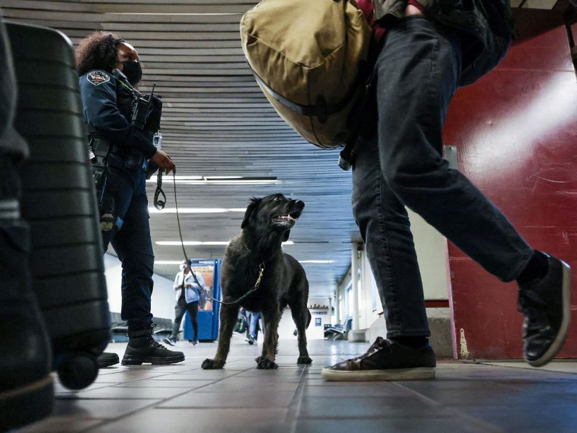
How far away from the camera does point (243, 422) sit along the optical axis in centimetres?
80

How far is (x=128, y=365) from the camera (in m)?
2.71

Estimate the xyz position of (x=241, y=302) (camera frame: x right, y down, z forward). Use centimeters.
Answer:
(-29, 53, 287)

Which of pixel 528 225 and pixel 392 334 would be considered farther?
pixel 528 225

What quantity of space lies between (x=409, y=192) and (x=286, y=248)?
15.1 metres

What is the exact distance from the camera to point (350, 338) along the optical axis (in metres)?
13.6

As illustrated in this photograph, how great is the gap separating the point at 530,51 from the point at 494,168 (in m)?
0.96

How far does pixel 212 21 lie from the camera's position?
493cm

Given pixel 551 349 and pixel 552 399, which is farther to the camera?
pixel 551 349

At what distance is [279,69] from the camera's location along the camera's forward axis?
140cm

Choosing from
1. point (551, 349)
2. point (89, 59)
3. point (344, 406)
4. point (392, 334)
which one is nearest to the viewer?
point (344, 406)

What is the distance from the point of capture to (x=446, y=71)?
1.33 m

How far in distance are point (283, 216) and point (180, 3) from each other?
2.89 meters

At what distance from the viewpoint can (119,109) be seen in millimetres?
2797

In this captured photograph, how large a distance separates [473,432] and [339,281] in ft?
81.3

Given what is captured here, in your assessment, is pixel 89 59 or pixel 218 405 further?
pixel 89 59

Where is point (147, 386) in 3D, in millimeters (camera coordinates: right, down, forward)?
(-438, 530, 1471)

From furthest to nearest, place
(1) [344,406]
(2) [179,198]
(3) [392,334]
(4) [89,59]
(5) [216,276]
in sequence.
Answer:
(5) [216,276], (2) [179,198], (4) [89,59], (3) [392,334], (1) [344,406]

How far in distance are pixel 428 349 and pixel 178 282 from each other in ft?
32.4

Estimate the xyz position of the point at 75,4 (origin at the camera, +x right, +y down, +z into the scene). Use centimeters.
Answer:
(-212, -211, 473)

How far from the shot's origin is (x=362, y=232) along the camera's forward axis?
1.73m

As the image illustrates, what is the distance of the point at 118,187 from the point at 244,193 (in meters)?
7.91

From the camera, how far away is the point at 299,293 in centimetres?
358
